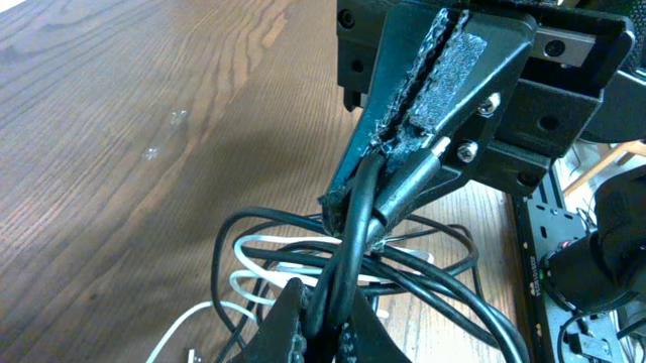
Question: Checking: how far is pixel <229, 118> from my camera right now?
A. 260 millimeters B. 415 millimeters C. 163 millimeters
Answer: B

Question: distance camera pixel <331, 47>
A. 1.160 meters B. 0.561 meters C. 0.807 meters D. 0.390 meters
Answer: B

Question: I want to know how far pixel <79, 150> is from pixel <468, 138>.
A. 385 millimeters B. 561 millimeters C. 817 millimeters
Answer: A

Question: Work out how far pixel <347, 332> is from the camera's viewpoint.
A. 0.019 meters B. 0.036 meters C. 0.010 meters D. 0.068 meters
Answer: D

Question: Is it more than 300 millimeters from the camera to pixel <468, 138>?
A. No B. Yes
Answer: A

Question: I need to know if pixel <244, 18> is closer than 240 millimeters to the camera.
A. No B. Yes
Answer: A

